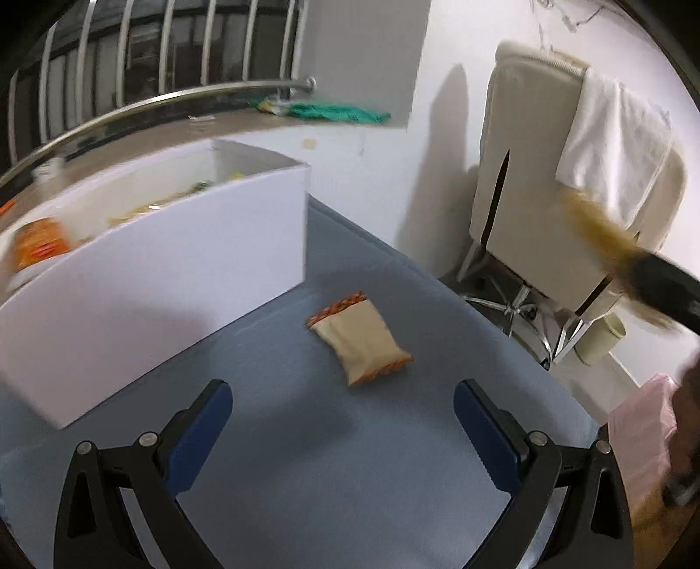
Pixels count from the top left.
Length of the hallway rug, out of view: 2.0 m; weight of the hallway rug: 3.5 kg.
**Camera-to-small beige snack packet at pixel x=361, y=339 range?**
roughly 20.7 centimeters

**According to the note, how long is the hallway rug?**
The hallway rug is 2.0 m long.

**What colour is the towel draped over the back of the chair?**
White

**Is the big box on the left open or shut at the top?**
Open

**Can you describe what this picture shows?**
A gripper's two fingers are held over a blue-grey surface with a small packet and a white box on it, with an office chair in the background.

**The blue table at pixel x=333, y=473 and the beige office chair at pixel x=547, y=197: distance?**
roughly 63.8 centimeters

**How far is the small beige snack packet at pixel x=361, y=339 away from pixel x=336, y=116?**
roughly 49.7 centimeters

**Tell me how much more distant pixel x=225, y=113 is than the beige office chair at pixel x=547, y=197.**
roughly 13.0 centimeters

